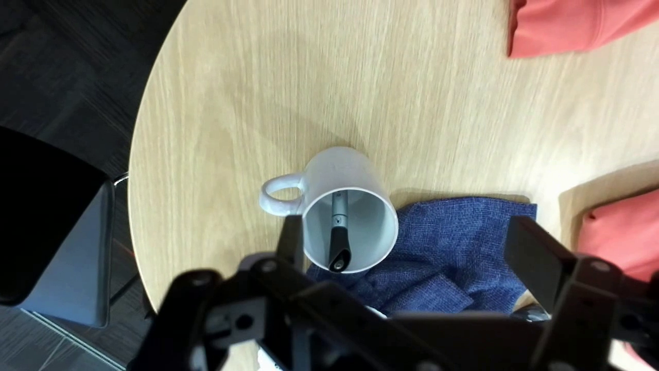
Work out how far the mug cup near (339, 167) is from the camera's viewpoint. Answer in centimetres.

35.7 centimetres

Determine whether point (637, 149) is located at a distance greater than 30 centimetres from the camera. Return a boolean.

True

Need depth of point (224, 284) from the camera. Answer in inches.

4.4 inches

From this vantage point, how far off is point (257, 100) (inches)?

15.6 inches

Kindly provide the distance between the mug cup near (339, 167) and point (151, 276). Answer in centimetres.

29.4 centimetres

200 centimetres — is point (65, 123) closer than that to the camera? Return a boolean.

True

